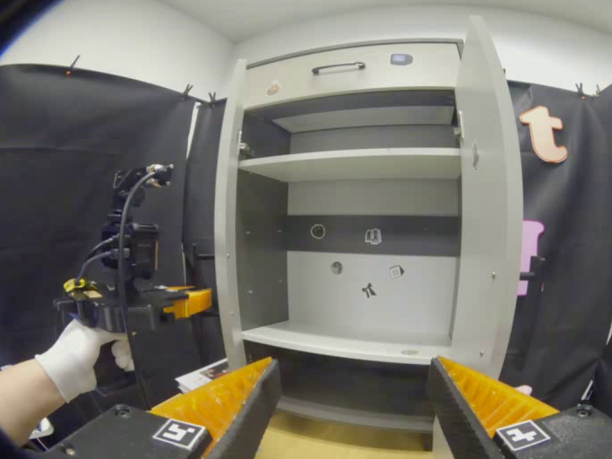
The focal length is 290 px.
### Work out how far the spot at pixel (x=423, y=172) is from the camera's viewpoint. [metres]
The depth is 0.182 m.

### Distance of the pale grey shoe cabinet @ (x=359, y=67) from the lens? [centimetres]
Somewhere near 13.9 cm.

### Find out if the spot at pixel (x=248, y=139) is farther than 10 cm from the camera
Yes

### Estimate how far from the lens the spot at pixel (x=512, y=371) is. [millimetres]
Somewhere near 215 mm.

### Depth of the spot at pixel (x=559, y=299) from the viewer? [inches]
About 7.8 in from the camera.

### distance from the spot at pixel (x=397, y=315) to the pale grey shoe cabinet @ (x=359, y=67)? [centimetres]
Close to 20.7 cm.

